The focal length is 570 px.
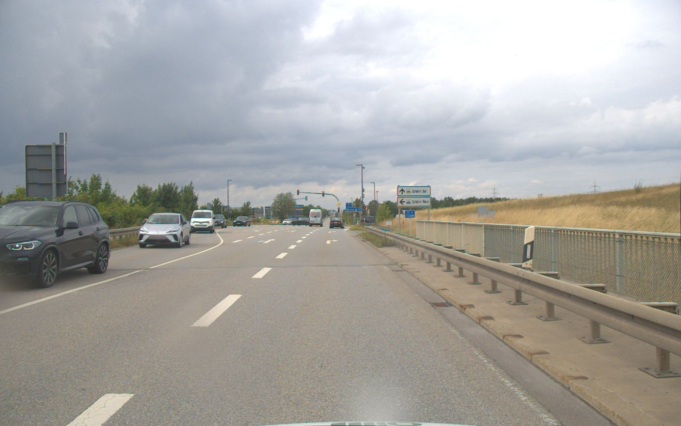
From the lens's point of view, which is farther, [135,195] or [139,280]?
[135,195]

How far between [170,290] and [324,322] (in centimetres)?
465

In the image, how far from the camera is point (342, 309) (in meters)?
9.36

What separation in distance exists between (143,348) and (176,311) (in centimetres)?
275

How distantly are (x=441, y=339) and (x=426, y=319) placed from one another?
3.98 ft

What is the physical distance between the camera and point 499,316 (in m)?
8.25

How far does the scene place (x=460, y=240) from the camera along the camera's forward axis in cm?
1717

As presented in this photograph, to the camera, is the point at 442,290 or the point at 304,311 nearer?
the point at 304,311

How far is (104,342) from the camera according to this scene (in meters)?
6.82

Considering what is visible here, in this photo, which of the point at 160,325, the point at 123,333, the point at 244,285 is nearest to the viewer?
the point at 123,333

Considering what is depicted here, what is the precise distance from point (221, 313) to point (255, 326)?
1.23 meters

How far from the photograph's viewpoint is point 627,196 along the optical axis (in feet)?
212

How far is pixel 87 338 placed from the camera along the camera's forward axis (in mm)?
7121

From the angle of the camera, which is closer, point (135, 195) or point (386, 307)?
point (386, 307)

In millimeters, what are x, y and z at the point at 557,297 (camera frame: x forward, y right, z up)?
(6776, 2504, -992)

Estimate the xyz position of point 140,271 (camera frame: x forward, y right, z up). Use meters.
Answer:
(15.65, -5.62, -1.62)

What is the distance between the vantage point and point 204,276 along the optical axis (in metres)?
14.4

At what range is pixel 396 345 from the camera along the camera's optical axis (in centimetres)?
686

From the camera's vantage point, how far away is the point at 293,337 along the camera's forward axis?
714 cm

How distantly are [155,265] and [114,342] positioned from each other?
36.5 feet

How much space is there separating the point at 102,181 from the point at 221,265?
37185 mm

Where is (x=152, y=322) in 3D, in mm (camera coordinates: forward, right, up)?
(8162, -2755, -1527)

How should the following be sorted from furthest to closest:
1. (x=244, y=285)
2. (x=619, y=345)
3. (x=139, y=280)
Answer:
(x=139, y=280), (x=244, y=285), (x=619, y=345)
